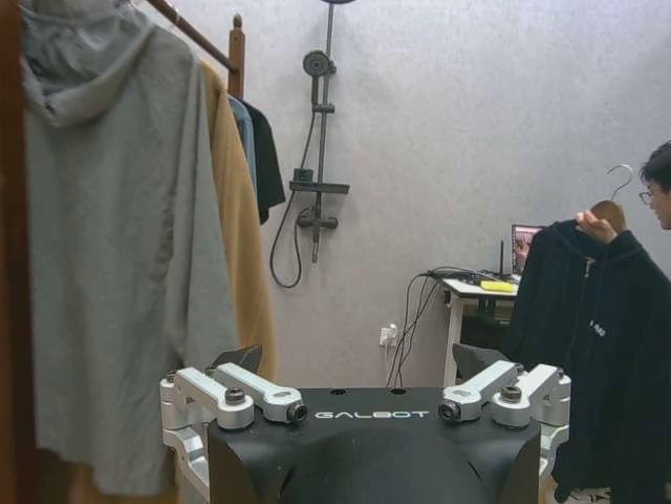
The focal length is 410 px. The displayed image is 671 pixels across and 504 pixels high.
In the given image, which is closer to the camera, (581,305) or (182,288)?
(182,288)

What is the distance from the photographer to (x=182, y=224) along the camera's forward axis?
51.6 cm

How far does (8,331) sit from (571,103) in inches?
89.03

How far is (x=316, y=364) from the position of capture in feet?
6.85

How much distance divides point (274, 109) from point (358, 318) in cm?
108.3

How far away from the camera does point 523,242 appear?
1818 mm

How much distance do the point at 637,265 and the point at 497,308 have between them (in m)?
0.71

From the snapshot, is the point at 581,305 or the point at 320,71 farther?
the point at 320,71

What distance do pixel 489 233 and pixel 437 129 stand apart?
562 mm

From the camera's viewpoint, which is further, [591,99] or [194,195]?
[591,99]

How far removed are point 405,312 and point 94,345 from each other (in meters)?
1.66

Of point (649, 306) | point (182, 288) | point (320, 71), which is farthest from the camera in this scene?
point (320, 71)

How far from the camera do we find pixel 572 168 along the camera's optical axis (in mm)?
1995

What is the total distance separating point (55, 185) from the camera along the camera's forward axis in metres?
0.56

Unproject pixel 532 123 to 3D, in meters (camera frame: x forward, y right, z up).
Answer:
(1.966, 0.928, 0.642)

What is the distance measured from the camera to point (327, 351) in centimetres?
208.1

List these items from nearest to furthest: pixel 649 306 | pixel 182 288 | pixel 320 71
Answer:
1. pixel 182 288
2. pixel 649 306
3. pixel 320 71

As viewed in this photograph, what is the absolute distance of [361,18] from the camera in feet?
6.24

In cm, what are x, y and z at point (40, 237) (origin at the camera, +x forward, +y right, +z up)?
(57.2, -41.6, 2.8)

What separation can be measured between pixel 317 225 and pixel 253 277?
1.29m

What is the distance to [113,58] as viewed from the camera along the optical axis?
0.51 meters

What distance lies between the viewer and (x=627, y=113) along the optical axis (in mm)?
1967

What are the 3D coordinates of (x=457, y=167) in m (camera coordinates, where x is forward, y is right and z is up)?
(1.986, 0.575, 0.433)
